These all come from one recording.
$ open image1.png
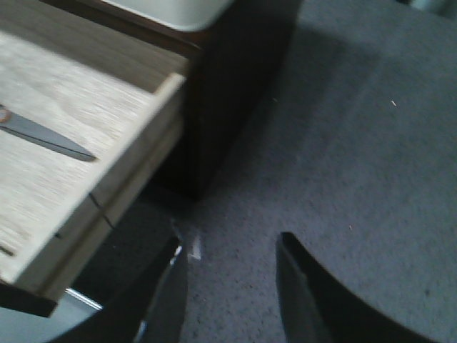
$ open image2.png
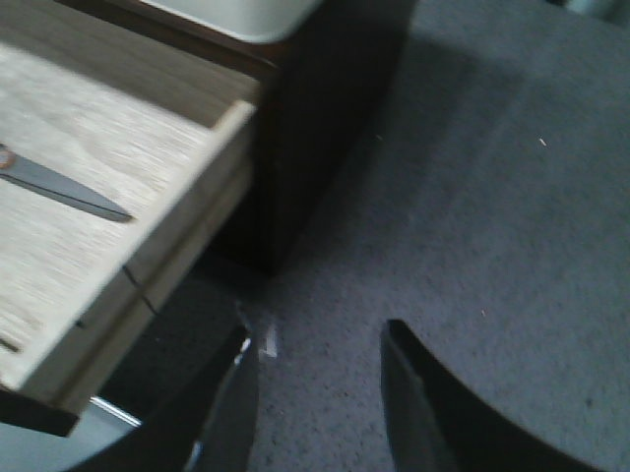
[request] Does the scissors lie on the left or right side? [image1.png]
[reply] left
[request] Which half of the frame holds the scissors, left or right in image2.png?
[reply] left
